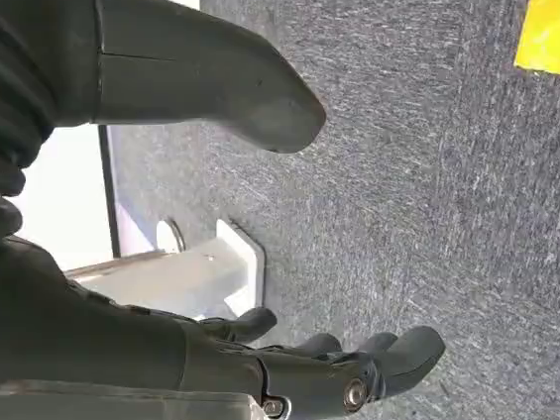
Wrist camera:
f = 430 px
Estimate depth: the surface at x=461, y=256. Give it in millimetres. No need to be exact. Leave out the unit.
677
I'd like the distance from the camera to the surface at x=450, y=139. Give it in millimetres. No need to be exact. Leave out the unit.
656
Compare the depth of the surface at x=363, y=236 and the surface at x=435, y=277; which is closer to the camera?
surface at x=435, y=277
Along the viewing direction, how far away is the surface at x=229, y=238? Give it in millimetres. No need to be exact. Leave out the unit.
1324
If I'm looking through this camera, how far away is the surface at x=545, y=27? Give it in millimetres. No need to be exact. Leave out the unit.
511
How much distance separates the camera from the surface at x=476, y=5? Give it in millimetres. No need to be exact. Leave out the unit.
584
